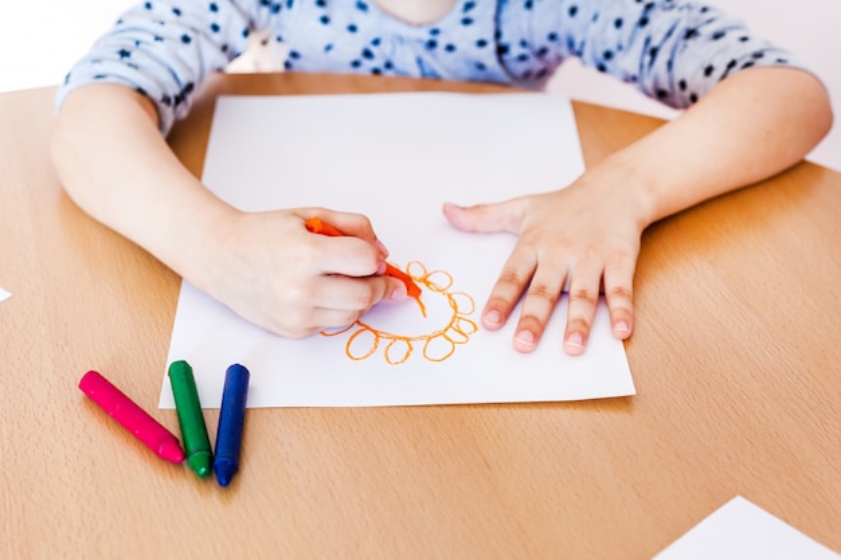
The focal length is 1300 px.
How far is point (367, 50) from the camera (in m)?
0.864
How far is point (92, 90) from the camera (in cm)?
70.8
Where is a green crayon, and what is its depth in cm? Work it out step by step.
Pixel: (191, 418)
Endpoints: (178, 361), (204, 476)
Apparent size = sqrt((204 - 178)^2 + (476 - 361)^2) = 118 px
Physical size: about 4.9 cm
Depth = focal length * physical size / apparent size = 1300 * 4.9 / 118 = 54.0 cm
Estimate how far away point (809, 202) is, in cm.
68.8
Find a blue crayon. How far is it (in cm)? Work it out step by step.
Pixel: (231, 423)
Endpoints: (223, 485), (238, 364)
Apparent size = sqrt((238 - 223)^2 + (485 - 364)^2) = 122 px
Physical size: about 5.1 cm
Depth = focal length * physical size / apparent size = 1300 * 5.1 / 122 = 54.3 cm
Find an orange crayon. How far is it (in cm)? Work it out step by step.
Pixel: (388, 267)
Endpoints: (309, 219), (425, 308)
Apparent size = sqrt((425 - 309)^2 + (308 - 219)^2) = 146 px
Physical size: about 6.7 cm
Depth = focal length * physical size / apparent size = 1300 * 6.7 / 146 = 59.7 cm
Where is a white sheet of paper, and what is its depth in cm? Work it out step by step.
Pixel: (414, 226)
Endpoints: (204, 181), (603, 302)
Apparent size = sqrt((603 - 204)^2 + (302 - 181)^2) = 417 px
Physical size: about 22.2 cm
Depth = focal length * physical size / apparent size = 1300 * 22.2 / 417 = 69.2 cm
